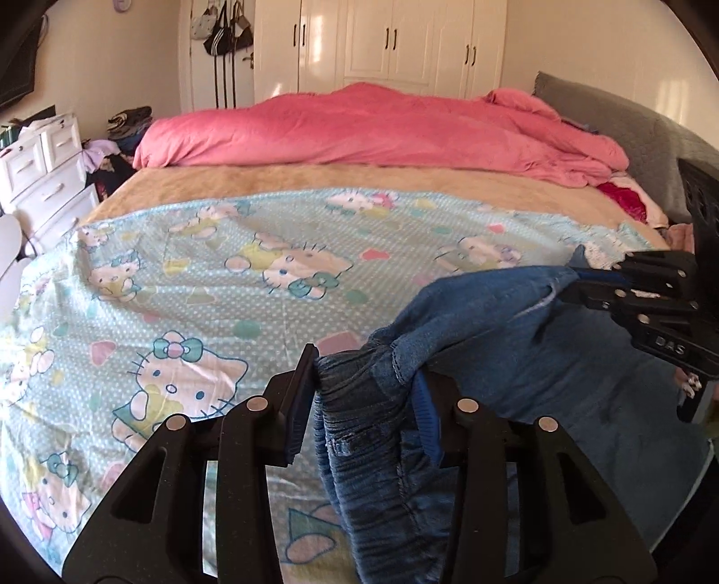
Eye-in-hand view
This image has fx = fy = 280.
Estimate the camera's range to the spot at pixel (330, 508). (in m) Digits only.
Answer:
0.121
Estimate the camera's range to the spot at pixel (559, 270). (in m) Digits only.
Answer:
0.145
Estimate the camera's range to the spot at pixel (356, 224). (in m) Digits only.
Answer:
0.352
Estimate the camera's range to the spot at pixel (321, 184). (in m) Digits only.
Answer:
0.445
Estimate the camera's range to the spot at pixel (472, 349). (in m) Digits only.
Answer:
0.157
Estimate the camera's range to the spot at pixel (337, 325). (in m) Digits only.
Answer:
0.226
